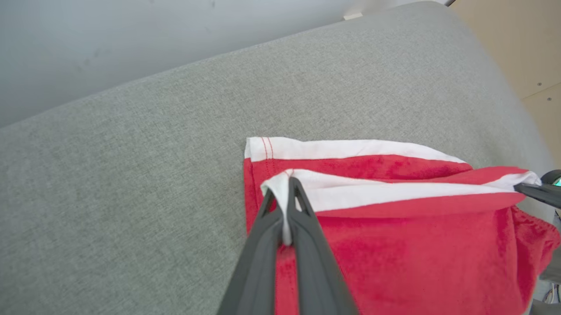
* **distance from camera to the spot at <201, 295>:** 134 millimeters
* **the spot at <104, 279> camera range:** 123 millimeters
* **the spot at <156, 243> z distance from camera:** 136 millimeters
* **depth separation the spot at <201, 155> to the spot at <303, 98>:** 44 millimeters
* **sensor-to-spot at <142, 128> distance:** 154 millimeters
